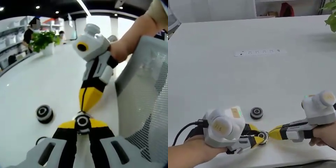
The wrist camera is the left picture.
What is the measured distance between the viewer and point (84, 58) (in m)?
0.186

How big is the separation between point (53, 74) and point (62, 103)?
181 mm

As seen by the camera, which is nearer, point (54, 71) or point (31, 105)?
point (31, 105)

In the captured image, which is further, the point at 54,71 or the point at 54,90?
the point at 54,71

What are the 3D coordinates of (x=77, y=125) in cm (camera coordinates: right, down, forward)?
(-1.0, 7.1, 11.3)

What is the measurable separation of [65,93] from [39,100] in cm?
8.5

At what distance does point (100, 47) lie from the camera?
144mm

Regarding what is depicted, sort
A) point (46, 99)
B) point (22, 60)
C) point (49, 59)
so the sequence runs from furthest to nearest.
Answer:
point (22, 60), point (49, 59), point (46, 99)

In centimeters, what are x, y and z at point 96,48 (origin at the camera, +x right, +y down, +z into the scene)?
(2.7, -7.7, 14.8)

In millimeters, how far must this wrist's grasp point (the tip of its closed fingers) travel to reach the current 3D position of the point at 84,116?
13

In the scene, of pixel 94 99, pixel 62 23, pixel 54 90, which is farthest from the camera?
pixel 62 23

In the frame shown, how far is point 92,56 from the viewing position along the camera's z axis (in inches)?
6.80

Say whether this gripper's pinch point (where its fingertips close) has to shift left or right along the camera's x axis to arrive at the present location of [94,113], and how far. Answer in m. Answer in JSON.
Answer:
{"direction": "right", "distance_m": 0.024}

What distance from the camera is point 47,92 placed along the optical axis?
220mm

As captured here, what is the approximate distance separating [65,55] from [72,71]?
353 mm

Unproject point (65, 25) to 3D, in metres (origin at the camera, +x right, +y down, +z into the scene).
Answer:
(-1.179, -3.964, 3.772)

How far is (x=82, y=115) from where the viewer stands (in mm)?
131

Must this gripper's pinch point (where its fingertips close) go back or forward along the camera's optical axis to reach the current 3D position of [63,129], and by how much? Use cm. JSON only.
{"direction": "back", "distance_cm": 3.2}

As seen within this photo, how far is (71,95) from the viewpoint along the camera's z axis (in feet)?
0.666

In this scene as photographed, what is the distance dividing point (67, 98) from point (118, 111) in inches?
5.27

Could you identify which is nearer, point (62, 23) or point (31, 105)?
point (31, 105)

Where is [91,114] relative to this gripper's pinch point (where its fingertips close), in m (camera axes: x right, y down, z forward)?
(0.019, 0.004, 0.039)

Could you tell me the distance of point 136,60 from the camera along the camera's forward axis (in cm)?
17.2

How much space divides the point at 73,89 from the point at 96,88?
107mm

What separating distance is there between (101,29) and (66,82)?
17.251 feet

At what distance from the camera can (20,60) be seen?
63.94 inches

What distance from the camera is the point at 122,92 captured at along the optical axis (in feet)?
0.741
